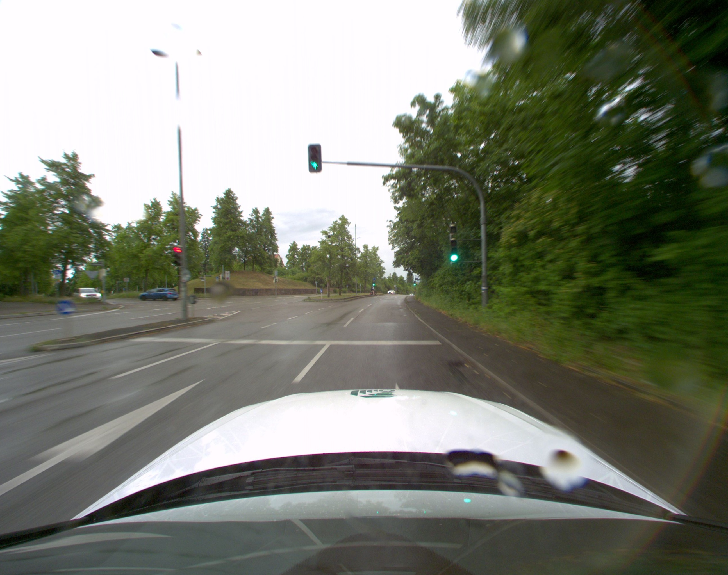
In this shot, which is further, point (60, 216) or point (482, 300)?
point (60, 216)

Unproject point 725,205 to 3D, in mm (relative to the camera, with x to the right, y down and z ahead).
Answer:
(4682, -1049, 3584)

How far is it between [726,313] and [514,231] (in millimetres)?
4924

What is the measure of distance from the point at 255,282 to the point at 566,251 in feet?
157

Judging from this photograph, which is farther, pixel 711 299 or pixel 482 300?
pixel 482 300

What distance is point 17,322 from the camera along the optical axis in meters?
12.4

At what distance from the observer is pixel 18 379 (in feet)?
14.6

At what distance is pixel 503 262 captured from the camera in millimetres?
8384

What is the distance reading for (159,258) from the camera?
3589 cm

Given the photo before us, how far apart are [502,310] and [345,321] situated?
22.3ft

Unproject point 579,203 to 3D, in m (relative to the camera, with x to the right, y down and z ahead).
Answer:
(4.92, -1.90, 6.37)

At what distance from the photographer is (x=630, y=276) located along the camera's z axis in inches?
199

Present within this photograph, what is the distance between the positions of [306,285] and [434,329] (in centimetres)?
6054

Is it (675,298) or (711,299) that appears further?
(675,298)

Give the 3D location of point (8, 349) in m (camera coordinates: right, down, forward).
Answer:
(-8.86, 1.53, 6.69)

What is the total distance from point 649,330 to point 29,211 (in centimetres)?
4495

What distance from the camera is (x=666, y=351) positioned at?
3827mm

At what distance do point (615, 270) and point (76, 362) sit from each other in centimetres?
1182

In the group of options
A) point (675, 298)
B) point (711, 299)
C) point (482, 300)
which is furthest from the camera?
point (482, 300)

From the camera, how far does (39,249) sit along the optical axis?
70.4 feet

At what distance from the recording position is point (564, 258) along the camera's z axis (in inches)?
238

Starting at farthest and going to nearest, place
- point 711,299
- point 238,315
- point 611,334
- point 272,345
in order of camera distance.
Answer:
point 238,315 → point 272,345 → point 611,334 → point 711,299

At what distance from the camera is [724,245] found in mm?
3290
